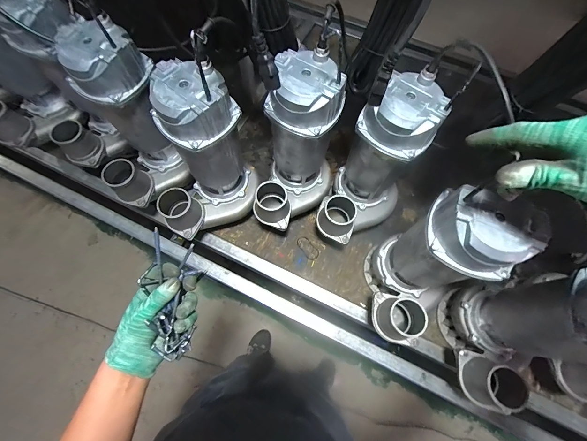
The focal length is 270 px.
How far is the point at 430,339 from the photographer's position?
2.152 ft

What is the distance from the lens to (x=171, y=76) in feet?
1.36

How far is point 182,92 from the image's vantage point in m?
0.41

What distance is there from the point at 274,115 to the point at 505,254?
1.330ft

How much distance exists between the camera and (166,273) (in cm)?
39.2

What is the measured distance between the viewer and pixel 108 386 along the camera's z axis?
0.36 metres

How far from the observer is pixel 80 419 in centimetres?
34.4

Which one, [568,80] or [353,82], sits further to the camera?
[353,82]

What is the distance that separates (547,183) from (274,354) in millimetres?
1329

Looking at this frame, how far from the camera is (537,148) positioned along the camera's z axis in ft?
0.84

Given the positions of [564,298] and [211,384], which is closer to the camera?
[564,298]

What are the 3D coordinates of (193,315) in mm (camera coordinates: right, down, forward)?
(-151, 142, 402)

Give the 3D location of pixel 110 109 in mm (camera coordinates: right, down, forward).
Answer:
(-342, -208, 500)

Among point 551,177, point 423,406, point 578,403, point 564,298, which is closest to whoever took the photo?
point 551,177

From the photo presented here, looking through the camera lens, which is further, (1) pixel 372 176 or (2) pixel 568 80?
(1) pixel 372 176

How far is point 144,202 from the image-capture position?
65.7cm

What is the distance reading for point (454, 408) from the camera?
1.27 meters

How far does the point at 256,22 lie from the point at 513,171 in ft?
1.05

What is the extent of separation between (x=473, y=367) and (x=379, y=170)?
43.7cm

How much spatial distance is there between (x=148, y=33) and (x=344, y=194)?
0.66 metres

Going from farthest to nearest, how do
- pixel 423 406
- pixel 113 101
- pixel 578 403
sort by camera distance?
pixel 423 406, pixel 578 403, pixel 113 101

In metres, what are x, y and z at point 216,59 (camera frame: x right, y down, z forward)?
(-0.181, -0.380, 0.630)

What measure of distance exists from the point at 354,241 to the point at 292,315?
0.26 metres
